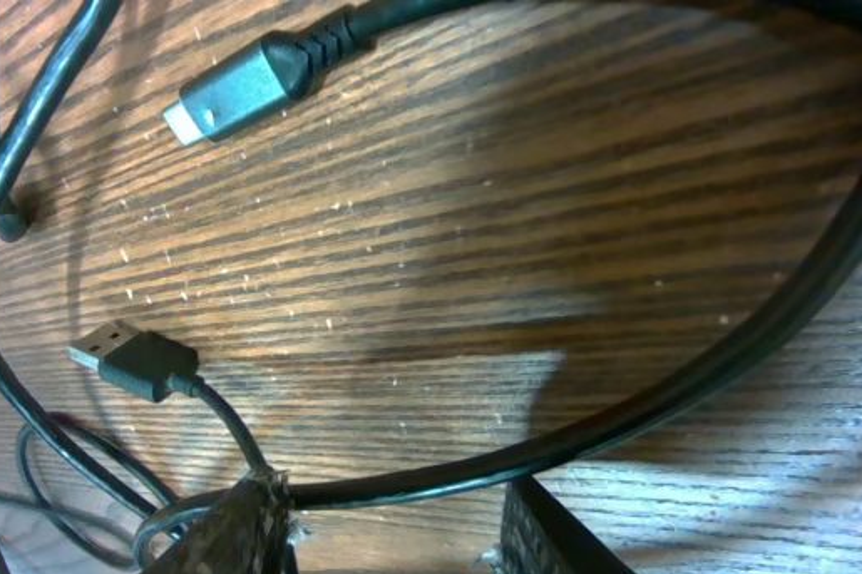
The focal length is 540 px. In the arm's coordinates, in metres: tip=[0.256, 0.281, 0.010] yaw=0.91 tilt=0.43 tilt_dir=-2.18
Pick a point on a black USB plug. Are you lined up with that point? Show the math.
Black USB plug: pixel (270, 74)
Spot straight below the gripper: (422, 462)
Offset right in the picture ≈ -0.029 m
Offset up in the picture ≈ 0.067 m
Picture right, in the arm's axes = (cos(yaw), sin(yaw)) = (cos(0.91), sin(0.91)) = (0.614, 0.790)
Picture up, in the arm's axes = (-sin(yaw), cos(yaw)) = (-0.790, 0.614)
Move = offset right · picture right + offset up · picture up = -0.029 · (0.614, 0.790) + 0.067 · (-0.790, 0.614) = (-0.071, 0.018) m
New position = tip + move = (0.256, 0.281) + (-0.071, 0.018) = (0.185, 0.299) m
Length of the move = √((-0.071)² + 0.018²) = 0.073 m
Lined up (within 0.02 m)? 0.073 ≥ 0.02, so no
